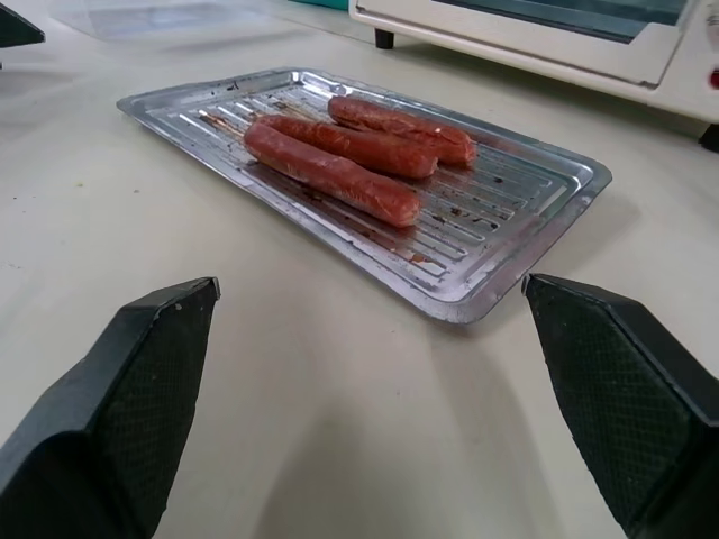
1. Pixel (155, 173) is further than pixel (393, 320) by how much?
6.6 cm.
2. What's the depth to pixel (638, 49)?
28.1 cm.
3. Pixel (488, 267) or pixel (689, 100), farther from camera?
Pixel (689, 100).
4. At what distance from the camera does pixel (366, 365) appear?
12.9 cm.
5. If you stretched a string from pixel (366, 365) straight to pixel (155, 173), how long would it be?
14.6 cm.
